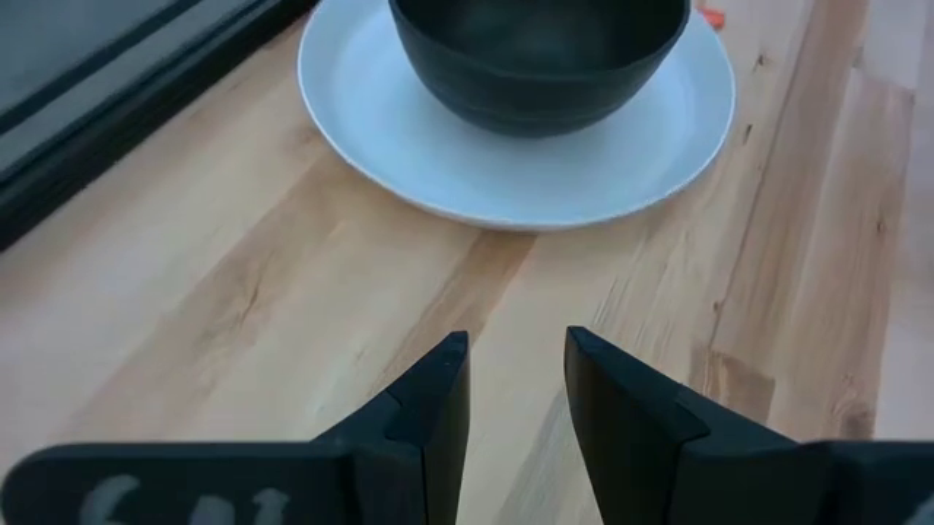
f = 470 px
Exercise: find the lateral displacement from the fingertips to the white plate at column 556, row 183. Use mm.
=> right: 36
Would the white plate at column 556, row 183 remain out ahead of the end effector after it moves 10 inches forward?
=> no
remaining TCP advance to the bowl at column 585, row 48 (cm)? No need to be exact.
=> 22
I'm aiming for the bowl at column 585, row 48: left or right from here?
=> right
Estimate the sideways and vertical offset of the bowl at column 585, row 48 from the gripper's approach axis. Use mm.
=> right: 59, up: 83
